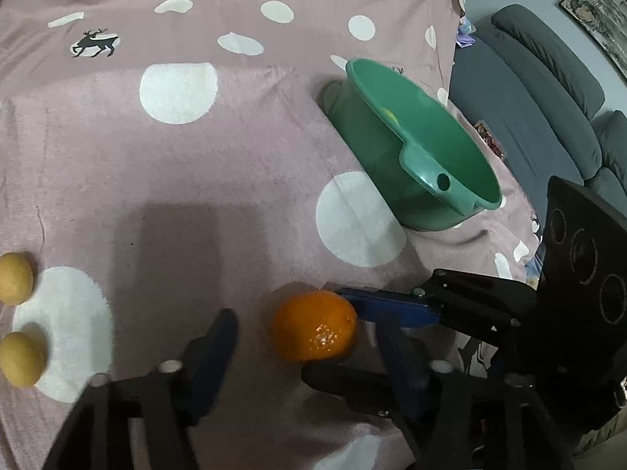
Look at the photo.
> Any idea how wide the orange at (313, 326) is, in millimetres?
41
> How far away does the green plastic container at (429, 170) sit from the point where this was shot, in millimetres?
159
